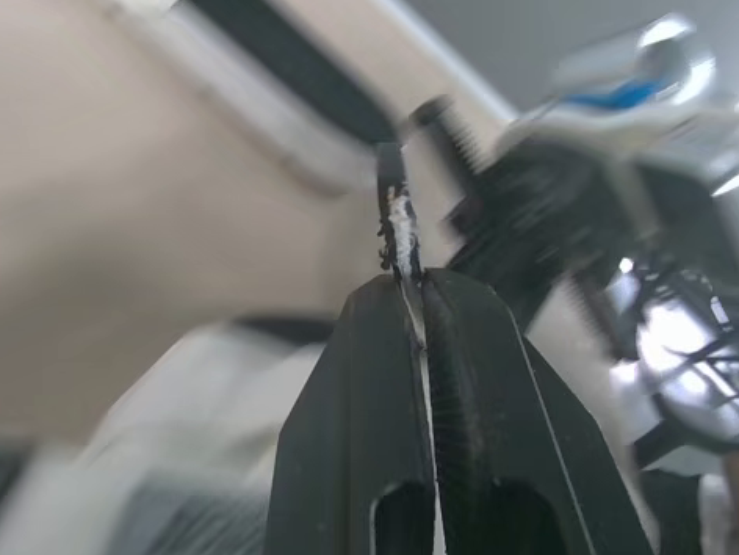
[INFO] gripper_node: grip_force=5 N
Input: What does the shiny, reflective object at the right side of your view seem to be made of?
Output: Shiny metal, or something with a metallic finish
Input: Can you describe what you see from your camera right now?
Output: My dark gripper fingers are pointing up the middle of the view, with a thin dark piece with worn white patches at their tip. Behind them is a blurry beige surface with a dark and white elongated object at the top, pale shapes at the lower left, and a cluster of dark and shiny items on the right. Most of the background is too blurred to identify with confidence.
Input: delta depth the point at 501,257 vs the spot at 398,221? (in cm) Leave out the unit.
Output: 12.0
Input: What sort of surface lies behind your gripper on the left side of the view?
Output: A plain, blurry beige or tan surface
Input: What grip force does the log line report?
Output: 5 N
